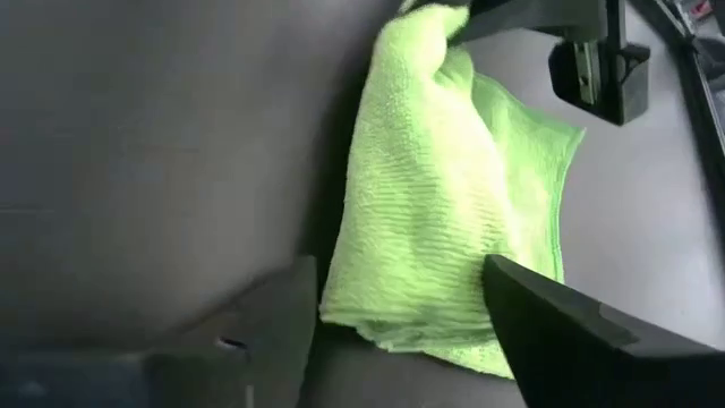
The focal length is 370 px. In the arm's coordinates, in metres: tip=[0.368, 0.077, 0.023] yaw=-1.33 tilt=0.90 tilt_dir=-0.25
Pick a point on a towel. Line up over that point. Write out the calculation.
Towel: pixel (461, 156)
Where the gripper would land: (398, 268)
Gap right in the image: about 0.017 m
Gap up in the image: about 0.036 m
Image right, in the arm's axes = (cos(yaw), sin(yaw)) = (cos(-1.33), sin(-1.33)) = (0.238, -0.971)
Image up, in the arm's axes = (-sin(yaw), cos(yaw)) = (0.971, 0.238)
Move = gap right * image right + gap up * image up = 0.017 * (0.238, -0.971) + 0.036 * (0.971, 0.238) = (0.039, -0.008) m
Target = tip + move = (0.368, 0.077) + (0.039, -0.008) = (0.407, 0.069) m
Length of the move = sqrt(0.039^2 + (-0.008)^2) = 0.040 m
Lined up before moving (within 0.02 m)? 0.040 >= 0.02, so no
